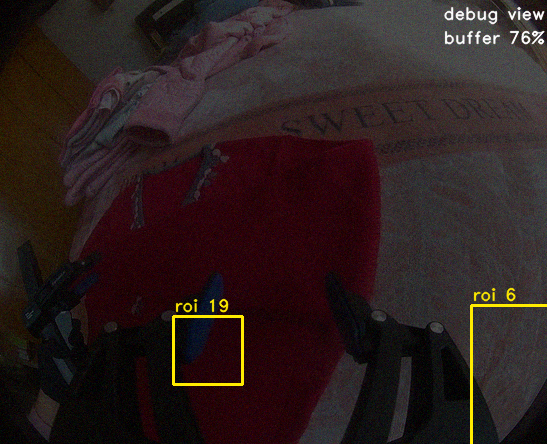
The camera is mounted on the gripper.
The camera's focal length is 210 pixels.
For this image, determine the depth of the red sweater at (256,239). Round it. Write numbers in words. seventeen centimetres
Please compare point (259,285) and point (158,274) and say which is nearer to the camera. point (259,285)
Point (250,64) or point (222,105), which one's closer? point (222,105)
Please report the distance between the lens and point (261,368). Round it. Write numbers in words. thirteen centimetres
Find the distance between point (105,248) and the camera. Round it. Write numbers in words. twenty-nine centimetres
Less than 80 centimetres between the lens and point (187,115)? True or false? true
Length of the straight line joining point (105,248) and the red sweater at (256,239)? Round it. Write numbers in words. thirty-two centimetres
